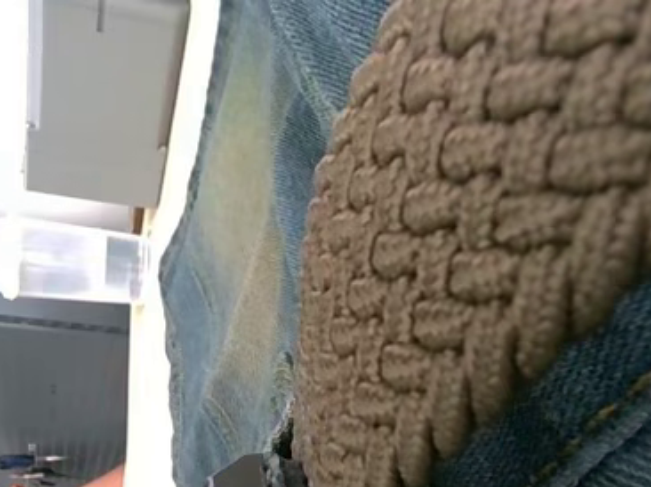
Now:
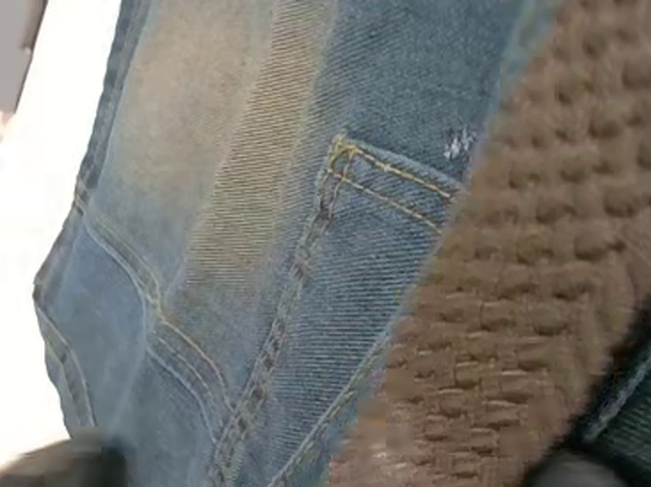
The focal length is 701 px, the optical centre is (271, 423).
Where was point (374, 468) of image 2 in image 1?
moved
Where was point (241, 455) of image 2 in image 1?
hidden
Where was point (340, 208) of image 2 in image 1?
hidden
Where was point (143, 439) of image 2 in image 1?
hidden
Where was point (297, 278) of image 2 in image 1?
hidden
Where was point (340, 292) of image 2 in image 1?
hidden
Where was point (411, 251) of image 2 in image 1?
hidden
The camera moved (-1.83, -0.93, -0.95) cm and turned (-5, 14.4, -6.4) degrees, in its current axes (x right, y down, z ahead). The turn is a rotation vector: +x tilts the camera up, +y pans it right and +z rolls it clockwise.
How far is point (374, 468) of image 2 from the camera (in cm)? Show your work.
Same point in image 1: it moved, so can't triangulate
Estimated depth ~ 10.3 cm
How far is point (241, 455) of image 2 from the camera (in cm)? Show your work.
Same point in image 1: hidden, so can't triangulate
Estimated depth ~ 18.0 cm
